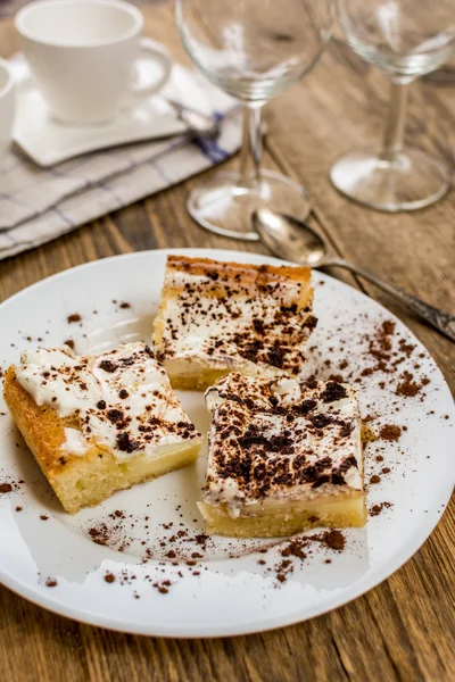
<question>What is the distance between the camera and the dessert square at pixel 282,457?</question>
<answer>approximately 0.535m</answer>
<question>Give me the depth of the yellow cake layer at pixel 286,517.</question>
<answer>approximately 0.530m</answer>
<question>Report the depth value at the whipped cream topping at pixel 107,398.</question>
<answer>approximately 0.565m</answer>
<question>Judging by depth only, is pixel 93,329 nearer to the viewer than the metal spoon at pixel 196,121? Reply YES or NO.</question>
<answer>YES</answer>
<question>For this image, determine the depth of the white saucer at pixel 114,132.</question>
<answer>approximately 0.761m</answer>
